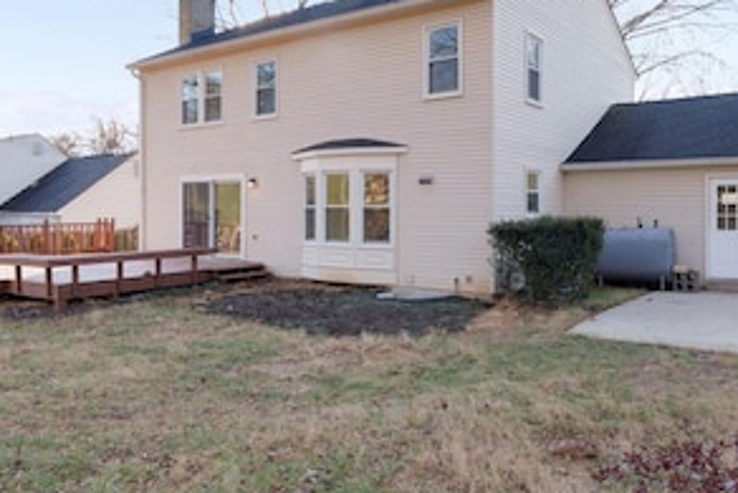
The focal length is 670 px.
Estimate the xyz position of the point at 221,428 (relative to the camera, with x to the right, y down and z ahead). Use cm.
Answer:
(-111, 136, 519)

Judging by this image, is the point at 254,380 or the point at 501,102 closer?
the point at 254,380

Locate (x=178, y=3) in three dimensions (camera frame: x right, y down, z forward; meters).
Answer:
(-5.06, -6.52, 17.83)

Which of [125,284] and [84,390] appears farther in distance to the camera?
[125,284]

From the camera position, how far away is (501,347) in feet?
25.6

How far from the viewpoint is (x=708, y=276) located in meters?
12.3

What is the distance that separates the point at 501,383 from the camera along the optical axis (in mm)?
6314

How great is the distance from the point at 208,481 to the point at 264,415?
4.26ft

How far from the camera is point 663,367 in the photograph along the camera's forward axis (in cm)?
676

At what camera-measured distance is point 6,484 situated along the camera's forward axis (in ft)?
13.9

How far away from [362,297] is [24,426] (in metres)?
6.93

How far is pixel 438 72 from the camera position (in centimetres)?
1188

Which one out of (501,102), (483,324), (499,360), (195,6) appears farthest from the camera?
(195,6)

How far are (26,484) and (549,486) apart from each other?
10.3 ft

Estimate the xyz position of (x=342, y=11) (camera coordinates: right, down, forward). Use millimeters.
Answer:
(-503, -4704, 13136)

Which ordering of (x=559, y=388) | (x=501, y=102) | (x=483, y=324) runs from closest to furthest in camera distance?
1. (x=559, y=388)
2. (x=483, y=324)
3. (x=501, y=102)

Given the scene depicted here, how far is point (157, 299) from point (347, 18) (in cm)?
622

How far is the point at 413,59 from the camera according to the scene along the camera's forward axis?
1216 centimetres

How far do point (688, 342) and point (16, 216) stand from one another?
86.3 ft

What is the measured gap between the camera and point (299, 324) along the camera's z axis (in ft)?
31.0

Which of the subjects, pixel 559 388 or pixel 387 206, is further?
pixel 387 206

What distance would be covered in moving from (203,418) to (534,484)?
272 cm

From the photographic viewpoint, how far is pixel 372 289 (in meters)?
12.5
